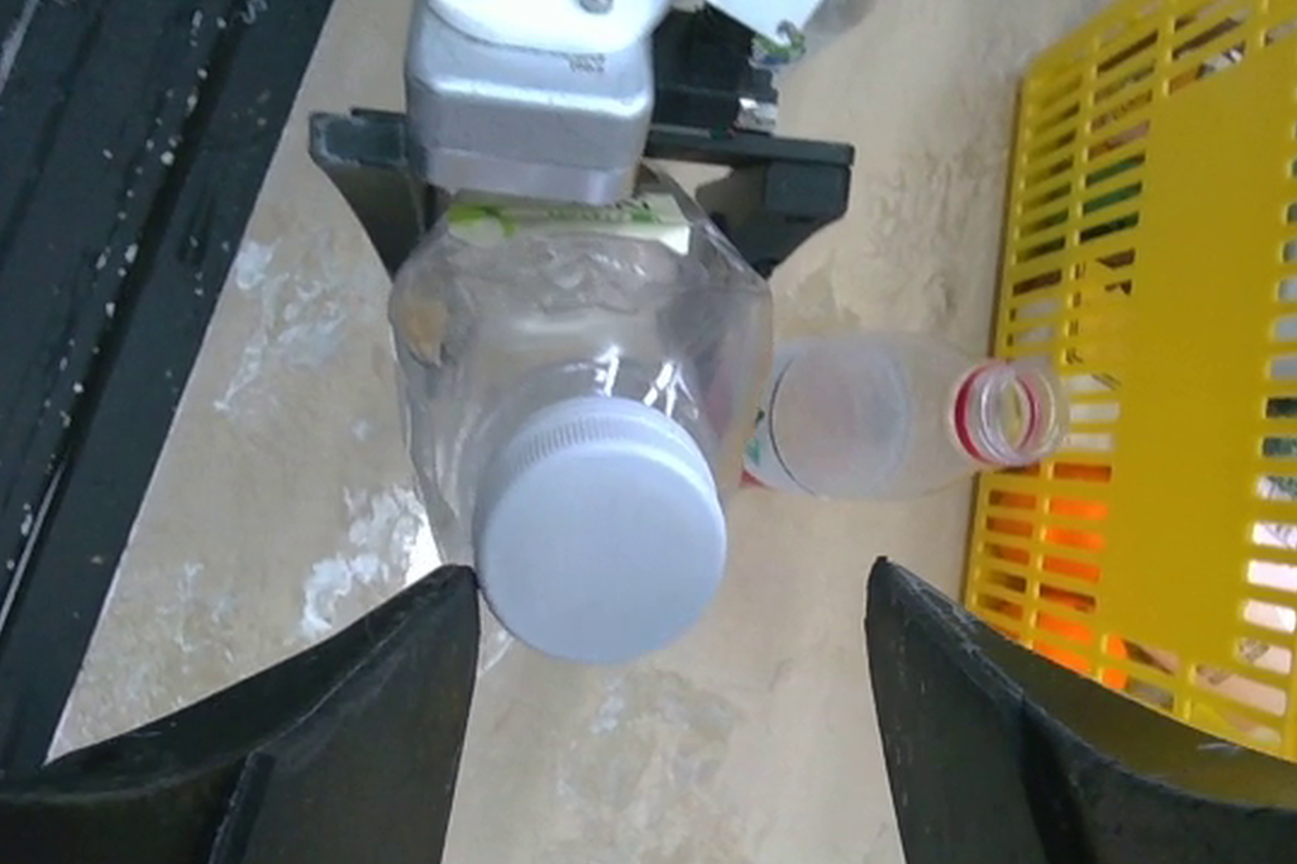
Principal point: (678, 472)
Where is the large bottle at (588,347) located with respect to the camera? Answer as x, y, z in cm, with axes x right, y down, z forward. -> (-1.7, -2.4, 18.3)
